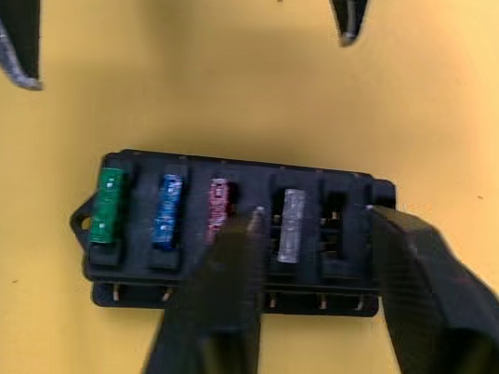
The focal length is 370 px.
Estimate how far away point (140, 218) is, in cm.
10.6
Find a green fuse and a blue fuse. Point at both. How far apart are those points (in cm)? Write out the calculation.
Green fuse: at (109, 197), depth ≈ 10.2 cm
Blue fuse: at (164, 225), depth ≈ 10.2 cm
Gap across the image ≈ 1.8 cm
Depth gap = 10.2 − 10.2 = 0.0 cm
Straight-line distance = √(gap across the image² + depth gap²) = √(1.8² + 0.0²) = 1.8 cm
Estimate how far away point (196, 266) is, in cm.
6.8
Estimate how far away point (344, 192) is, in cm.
11.4
